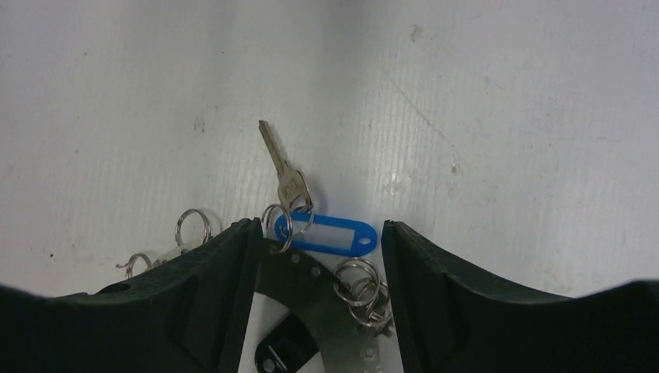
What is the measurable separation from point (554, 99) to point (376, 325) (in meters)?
0.14

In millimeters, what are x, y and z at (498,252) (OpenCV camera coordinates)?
(83, 33, 163)

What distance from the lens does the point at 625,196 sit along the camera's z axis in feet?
0.53

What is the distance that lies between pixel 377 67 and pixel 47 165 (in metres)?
0.18

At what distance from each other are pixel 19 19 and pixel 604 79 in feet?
1.01

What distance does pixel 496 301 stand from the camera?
0.178 feet

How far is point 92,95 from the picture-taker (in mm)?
178

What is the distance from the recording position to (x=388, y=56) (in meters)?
0.17

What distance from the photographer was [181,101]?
0.575ft

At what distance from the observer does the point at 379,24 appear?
0.17 meters

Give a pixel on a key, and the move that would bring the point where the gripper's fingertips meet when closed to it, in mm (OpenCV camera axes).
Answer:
(284, 167), offset (-18, -27, 19)

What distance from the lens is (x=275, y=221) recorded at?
16.8 centimetres

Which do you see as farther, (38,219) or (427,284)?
(38,219)

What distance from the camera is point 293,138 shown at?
171 mm

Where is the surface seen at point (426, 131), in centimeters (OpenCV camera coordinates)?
(4.9, -2.7, 16.7)

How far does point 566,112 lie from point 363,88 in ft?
0.33

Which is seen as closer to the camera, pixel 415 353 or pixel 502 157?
pixel 415 353

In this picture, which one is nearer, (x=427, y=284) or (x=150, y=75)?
(x=427, y=284)
